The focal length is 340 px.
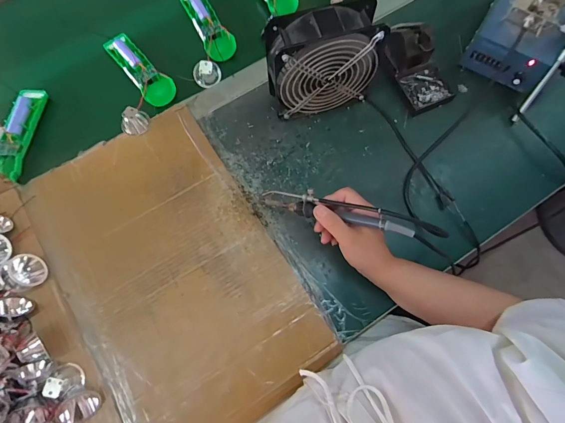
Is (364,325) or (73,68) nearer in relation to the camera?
(364,325)

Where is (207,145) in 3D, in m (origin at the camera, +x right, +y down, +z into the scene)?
(-0.112, -0.099, 0.513)

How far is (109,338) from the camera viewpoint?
1.381 feet

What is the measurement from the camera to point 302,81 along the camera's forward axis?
0.451 metres

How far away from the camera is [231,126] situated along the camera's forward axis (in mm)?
527

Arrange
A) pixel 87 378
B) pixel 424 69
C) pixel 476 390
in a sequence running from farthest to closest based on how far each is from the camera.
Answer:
pixel 424 69 > pixel 87 378 > pixel 476 390

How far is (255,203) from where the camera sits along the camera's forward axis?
484mm

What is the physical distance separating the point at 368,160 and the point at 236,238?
0.223 m

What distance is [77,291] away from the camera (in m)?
0.443

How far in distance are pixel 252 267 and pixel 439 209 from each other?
0.266 metres

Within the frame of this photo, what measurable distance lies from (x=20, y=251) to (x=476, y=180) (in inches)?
24.38

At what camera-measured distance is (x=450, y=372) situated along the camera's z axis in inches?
10.33

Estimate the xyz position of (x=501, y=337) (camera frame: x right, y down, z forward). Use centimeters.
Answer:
(17.1, 9.9, 26.7)

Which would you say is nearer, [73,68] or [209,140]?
[209,140]

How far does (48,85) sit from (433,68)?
3.491 ft

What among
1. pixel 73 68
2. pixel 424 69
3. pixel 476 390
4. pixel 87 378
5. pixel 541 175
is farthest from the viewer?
pixel 73 68

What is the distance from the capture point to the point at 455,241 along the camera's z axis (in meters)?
0.456

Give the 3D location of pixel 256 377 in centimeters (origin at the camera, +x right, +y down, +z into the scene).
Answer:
(-3.1, 19.5, 40.2)

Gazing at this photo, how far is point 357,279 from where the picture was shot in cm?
44.5

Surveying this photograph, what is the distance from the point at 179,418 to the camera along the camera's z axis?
15.37 inches

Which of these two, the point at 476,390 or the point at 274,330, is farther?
the point at 274,330

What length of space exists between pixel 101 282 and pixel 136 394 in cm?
14.6

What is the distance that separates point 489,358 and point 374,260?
0.164 metres
